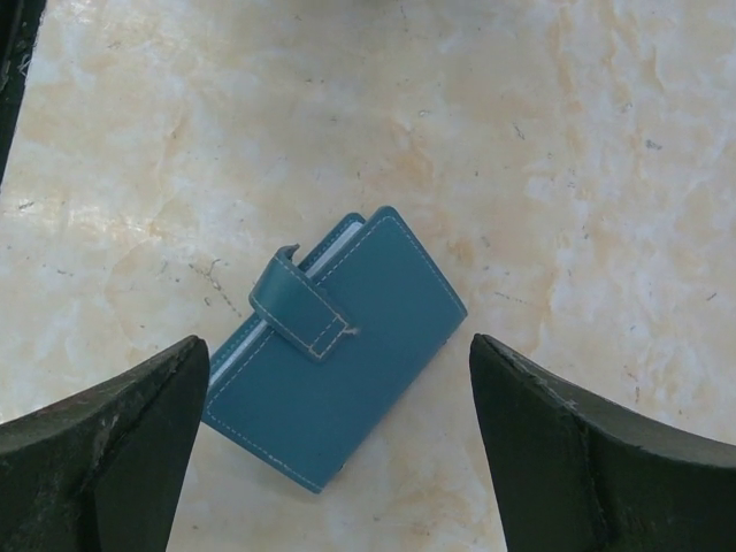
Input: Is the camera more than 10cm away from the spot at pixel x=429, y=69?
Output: Yes.
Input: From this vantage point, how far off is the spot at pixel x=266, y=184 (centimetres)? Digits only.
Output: 23.0
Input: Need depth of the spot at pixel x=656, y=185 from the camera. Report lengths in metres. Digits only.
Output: 0.279
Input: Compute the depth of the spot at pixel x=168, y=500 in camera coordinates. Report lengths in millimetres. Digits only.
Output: 113
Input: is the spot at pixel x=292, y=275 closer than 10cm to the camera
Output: No.
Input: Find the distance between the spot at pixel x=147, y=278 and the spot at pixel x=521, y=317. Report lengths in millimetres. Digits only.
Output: 180
